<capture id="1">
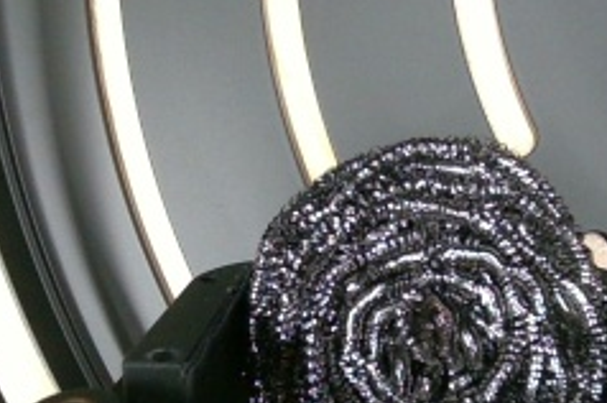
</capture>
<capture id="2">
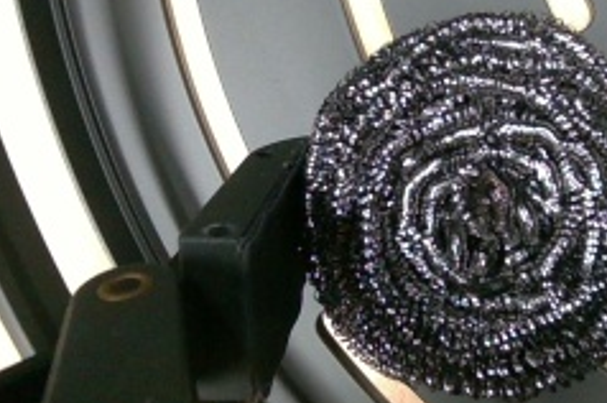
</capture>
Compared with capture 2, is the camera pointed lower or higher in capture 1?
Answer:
higher
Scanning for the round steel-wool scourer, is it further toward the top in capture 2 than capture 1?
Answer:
yes
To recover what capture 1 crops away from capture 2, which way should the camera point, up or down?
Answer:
down
